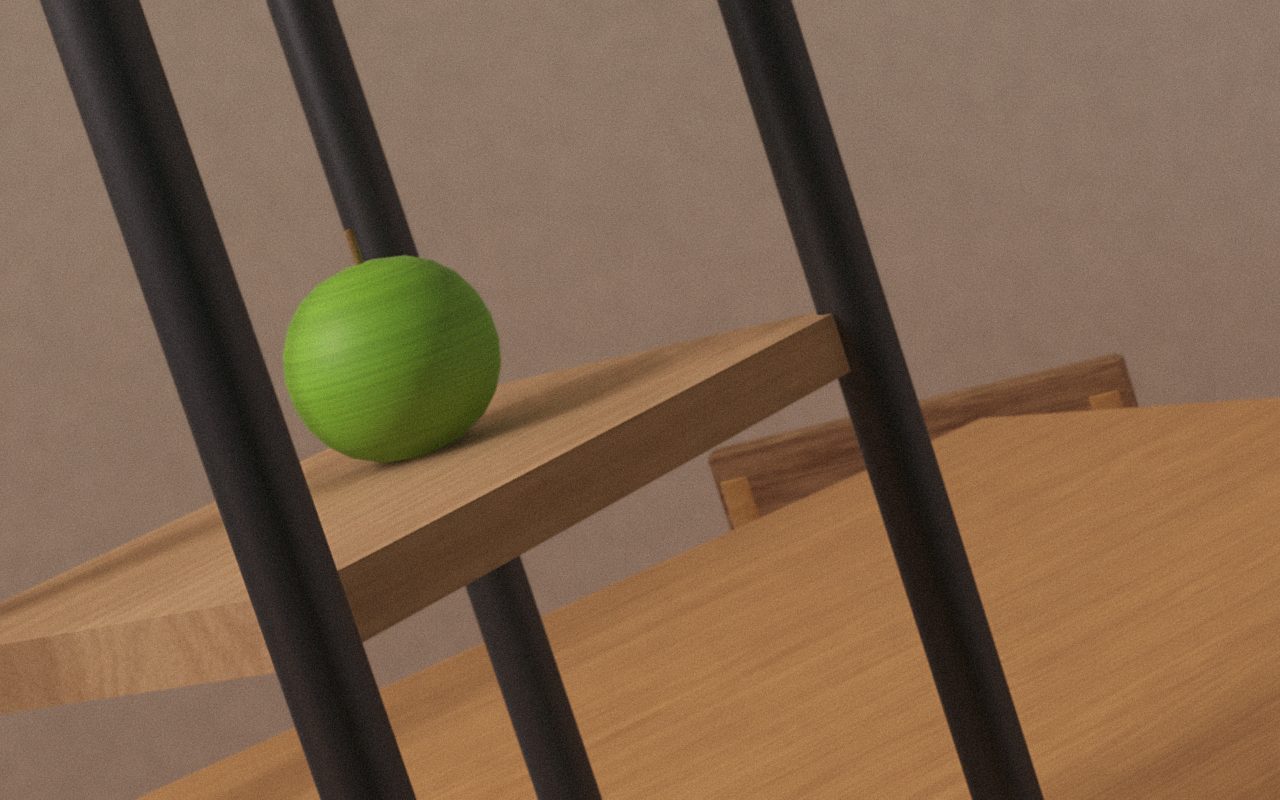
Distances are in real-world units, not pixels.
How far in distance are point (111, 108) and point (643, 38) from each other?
11.771 feet

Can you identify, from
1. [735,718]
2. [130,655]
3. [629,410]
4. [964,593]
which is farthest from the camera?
[735,718]

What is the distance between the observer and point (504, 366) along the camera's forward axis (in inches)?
162.24

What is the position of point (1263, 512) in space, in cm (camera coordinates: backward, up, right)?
(-142.6, -5.6, 31.3)

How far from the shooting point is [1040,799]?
841 millimetres

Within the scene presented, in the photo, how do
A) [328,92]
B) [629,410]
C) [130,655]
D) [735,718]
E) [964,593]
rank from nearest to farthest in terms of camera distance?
1. [130,655]
2. [629,410]
3. [964,593]
4. [328,92]
5. [735,718]

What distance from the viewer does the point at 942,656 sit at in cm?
83.1

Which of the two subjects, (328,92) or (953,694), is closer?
(953,694)

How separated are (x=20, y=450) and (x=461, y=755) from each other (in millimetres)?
2564

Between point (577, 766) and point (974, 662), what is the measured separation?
168 millimetres

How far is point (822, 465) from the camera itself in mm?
2669

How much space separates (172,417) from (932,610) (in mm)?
3234

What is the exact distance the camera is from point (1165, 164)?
14.553 feet

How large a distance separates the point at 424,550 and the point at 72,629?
92mm

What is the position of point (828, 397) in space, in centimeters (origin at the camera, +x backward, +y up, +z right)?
(-427.6, 0.4, 28.4)

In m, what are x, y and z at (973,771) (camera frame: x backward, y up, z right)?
(-0.837, -0.109, 0.098)

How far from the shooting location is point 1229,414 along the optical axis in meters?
1.685

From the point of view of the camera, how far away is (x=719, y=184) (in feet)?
13.821

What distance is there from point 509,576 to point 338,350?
177 millimetres

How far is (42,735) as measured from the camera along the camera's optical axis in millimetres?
3936

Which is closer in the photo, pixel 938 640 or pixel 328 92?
pixel 938 640

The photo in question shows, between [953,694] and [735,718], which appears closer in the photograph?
[953,694]

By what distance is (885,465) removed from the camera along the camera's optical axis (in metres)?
0.823
